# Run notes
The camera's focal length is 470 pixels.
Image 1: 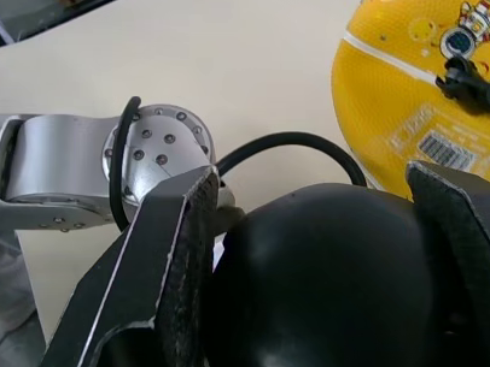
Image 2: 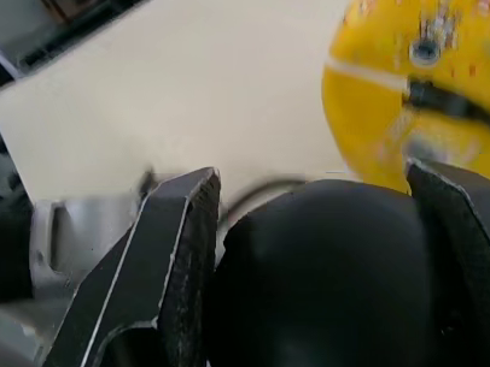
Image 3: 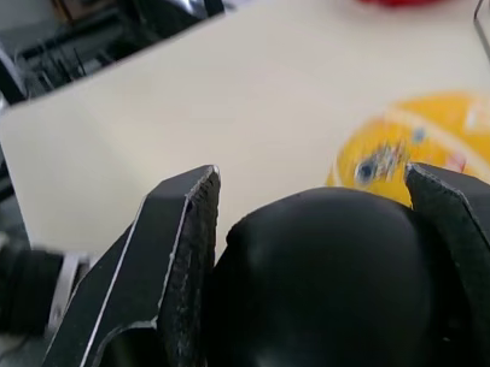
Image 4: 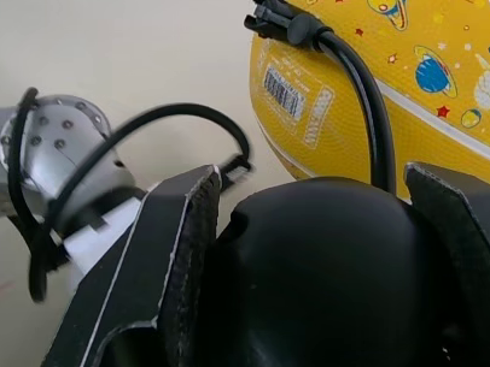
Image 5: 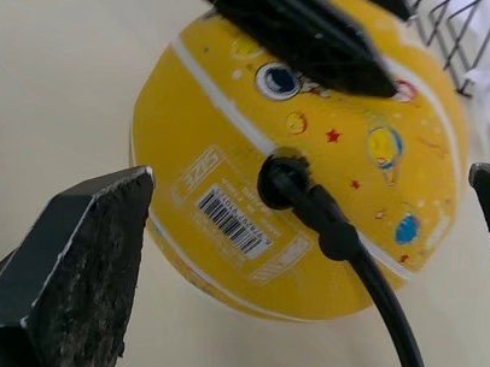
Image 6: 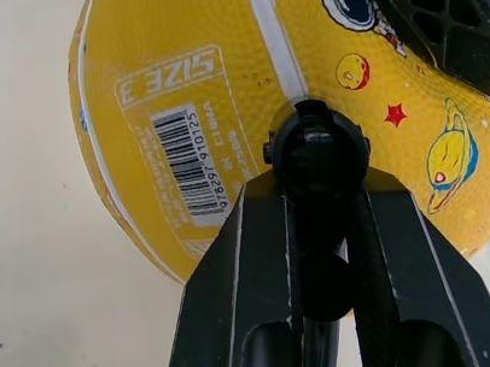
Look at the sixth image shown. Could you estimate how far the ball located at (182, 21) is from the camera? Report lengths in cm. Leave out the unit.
10.1
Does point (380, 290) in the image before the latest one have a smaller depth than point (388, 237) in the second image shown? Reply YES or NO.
NO
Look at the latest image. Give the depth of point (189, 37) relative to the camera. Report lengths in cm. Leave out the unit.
10.1
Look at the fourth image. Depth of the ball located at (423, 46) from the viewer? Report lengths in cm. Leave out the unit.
19.1
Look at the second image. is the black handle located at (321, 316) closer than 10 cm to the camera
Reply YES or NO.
YES
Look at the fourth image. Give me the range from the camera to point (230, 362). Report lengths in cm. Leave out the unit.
7.1
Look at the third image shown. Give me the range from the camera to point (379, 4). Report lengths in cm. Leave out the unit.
71.7
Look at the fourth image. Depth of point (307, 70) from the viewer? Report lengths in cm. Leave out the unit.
21.1
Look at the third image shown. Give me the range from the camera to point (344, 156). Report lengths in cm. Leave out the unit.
32.3
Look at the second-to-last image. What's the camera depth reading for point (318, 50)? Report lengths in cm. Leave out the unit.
17.6
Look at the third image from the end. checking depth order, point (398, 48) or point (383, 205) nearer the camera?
point (383, 205)
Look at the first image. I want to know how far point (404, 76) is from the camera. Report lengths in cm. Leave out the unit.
23.9
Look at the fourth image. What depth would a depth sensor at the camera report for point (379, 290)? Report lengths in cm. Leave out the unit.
7.0
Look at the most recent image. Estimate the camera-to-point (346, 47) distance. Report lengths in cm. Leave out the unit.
9.7
